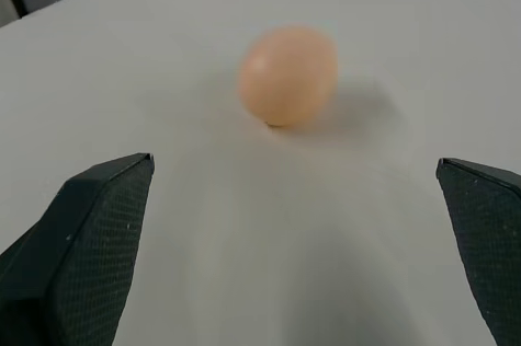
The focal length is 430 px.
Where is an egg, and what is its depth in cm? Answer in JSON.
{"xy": [287, 76], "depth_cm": 19.5}
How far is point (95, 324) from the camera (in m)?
0.070
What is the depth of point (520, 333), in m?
0.071
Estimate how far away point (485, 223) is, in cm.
8.2
